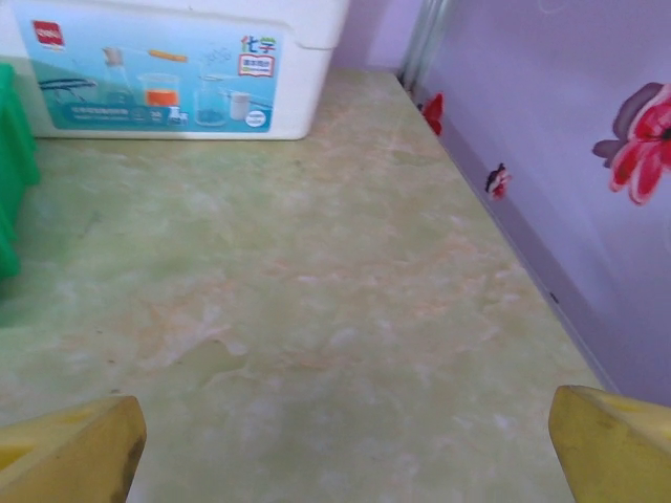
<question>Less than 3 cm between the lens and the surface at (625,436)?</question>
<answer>no</answer>
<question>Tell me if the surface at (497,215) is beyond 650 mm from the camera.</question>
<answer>no</answer>
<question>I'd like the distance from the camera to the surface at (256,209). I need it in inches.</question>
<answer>That's 13.9 in.</answer>
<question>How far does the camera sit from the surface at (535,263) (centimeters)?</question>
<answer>That's 45.2 cm.</answer>
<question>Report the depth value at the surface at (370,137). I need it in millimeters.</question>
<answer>Its depth is about 470 mm.</answer>
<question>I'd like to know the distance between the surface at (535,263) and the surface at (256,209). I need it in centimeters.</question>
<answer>Close to 31.1 cm.</answer>
